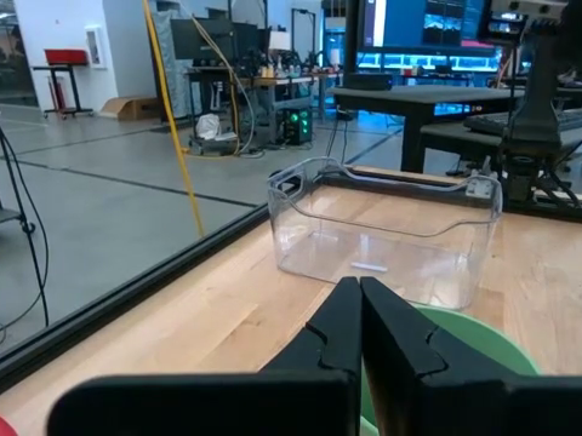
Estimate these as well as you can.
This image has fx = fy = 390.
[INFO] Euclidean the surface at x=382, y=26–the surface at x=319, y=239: 38 in
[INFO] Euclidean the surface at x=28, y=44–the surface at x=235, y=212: 189 in
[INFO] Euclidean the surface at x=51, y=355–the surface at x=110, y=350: 2 in
